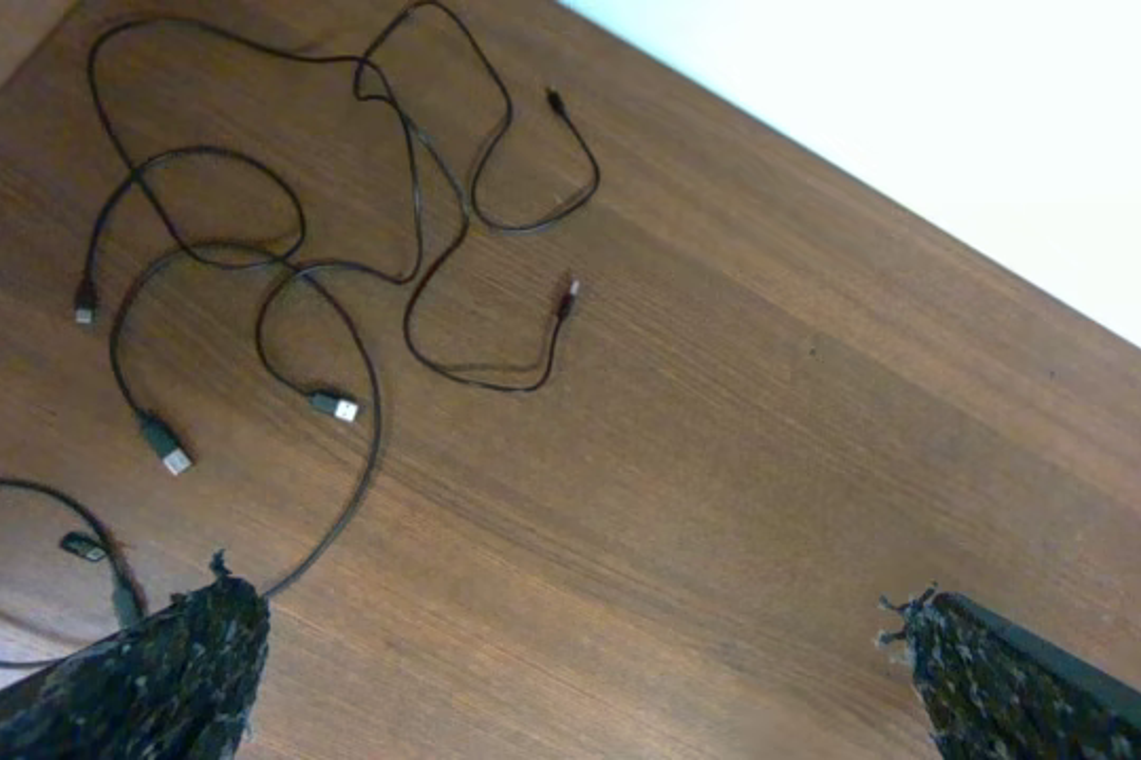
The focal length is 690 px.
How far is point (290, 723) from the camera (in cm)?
43.9
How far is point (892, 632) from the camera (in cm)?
53.8
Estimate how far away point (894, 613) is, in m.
0.540
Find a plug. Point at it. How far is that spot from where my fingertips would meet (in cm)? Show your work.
Where the fingertips would meet: pixel (598, 623), depth ≈ 9.5 cm
Plug: pixel (155, 431), depth ≈ 45.1 cm
Ahead = object depth − fingertip depth = 45.1 − 9.5 = 35.6 cm
Right of the fingertips ≈ -29.8 cm
Down from the fingertips ≈ 0.0 cm
Straight-line distance = √(ahead² + right² + down²) = √(35.6² + (-29.8)² + 0.0²) = 46.4 cm
